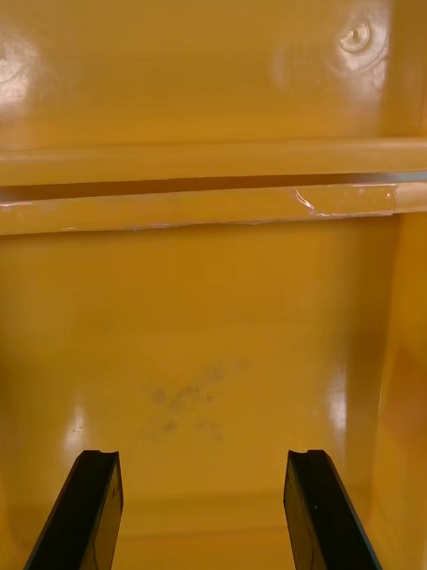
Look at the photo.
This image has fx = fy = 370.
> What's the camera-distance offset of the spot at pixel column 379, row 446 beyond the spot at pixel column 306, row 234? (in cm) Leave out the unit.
4.8
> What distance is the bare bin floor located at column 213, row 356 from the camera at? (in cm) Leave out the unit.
26.5
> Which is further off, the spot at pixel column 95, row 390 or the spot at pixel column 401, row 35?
spot at pixel column 95, row 390
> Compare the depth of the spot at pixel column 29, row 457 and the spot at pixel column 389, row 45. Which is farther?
spot at pixel column 29, row 457
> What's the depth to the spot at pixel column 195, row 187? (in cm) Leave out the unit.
16.9
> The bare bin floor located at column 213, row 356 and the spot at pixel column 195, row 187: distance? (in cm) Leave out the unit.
13.6
